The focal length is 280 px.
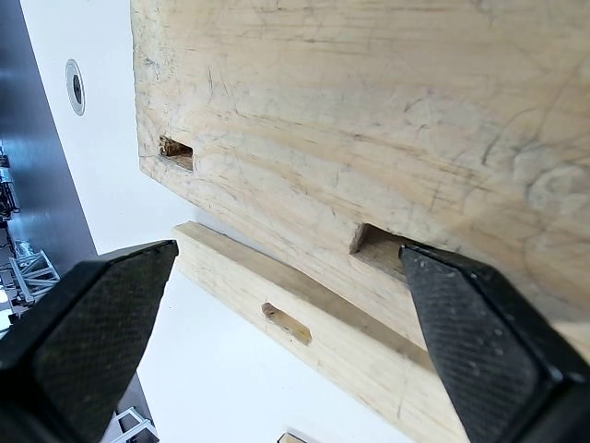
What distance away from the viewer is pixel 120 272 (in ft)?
0.231

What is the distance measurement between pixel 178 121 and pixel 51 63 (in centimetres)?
30.3

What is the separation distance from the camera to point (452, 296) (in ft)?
0.226

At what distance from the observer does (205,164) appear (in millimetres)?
131

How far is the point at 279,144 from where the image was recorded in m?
0.103

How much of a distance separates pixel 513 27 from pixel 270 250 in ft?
0.336

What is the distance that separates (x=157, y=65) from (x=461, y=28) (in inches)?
4.92

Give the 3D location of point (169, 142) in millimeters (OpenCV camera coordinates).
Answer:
(-67, -50, 148)

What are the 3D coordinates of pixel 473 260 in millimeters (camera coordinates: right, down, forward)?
(46, 6, 72)

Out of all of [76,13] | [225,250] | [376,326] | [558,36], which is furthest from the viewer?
[76,13]

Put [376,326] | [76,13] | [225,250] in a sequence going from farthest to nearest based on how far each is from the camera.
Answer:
1. [76,13]
2. [225,250]
3. [376,326]

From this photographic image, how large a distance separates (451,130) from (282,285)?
0.084m

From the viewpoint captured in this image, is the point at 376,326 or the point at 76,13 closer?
the point at 376,326

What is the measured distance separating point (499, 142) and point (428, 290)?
0.045m

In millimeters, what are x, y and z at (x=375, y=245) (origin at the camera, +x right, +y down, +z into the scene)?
(29, 3, 101)

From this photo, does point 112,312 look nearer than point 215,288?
Yes

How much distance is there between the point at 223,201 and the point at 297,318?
64 mm

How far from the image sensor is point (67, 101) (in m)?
0.294

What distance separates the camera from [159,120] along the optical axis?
14.2 cm

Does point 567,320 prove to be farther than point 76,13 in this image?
No

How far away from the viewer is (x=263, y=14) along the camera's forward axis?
10.6 centimetres

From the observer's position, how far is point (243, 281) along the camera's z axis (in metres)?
0.137

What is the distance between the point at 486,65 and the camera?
73 mm
